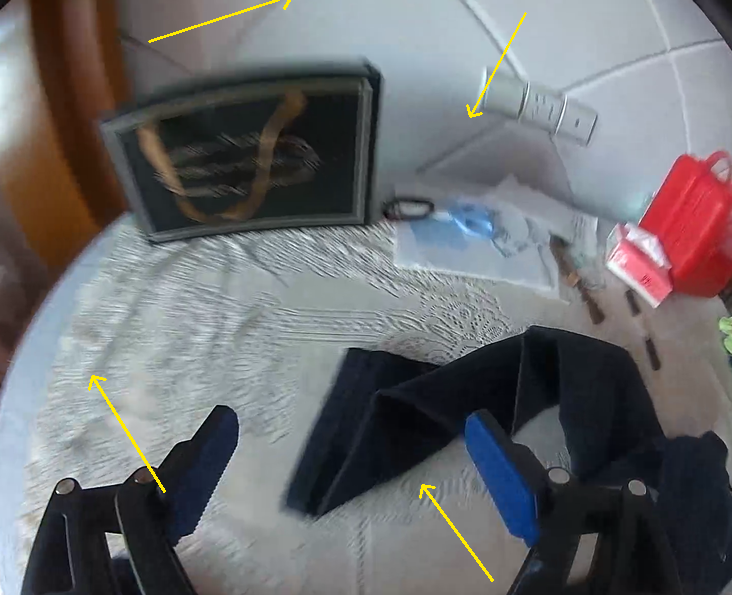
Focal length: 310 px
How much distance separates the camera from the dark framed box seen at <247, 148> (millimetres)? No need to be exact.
243 mm from the camera.

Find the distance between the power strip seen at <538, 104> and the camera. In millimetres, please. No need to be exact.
Its depth is about 376 mm.

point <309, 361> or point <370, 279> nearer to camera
It's point <309, 361>.

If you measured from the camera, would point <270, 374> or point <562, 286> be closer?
That's point <270, 374>.

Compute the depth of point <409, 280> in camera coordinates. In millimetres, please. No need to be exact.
Roughly 287 mm.

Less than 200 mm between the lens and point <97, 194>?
nope

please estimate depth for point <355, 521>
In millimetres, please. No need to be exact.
169 mm or so.

